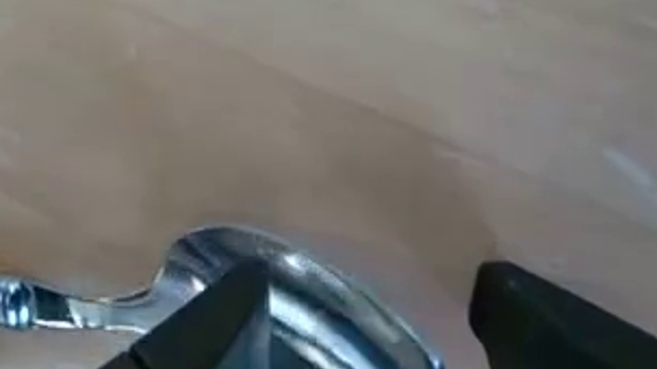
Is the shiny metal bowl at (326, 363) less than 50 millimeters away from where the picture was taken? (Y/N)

N

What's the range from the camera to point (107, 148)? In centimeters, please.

About 11.5 centimeters from the camera.

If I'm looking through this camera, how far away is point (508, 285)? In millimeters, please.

It's 97 millimeters away.

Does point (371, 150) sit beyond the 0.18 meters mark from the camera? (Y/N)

N

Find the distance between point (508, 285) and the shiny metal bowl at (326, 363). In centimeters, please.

Somewhere around 3.1 centimeters.

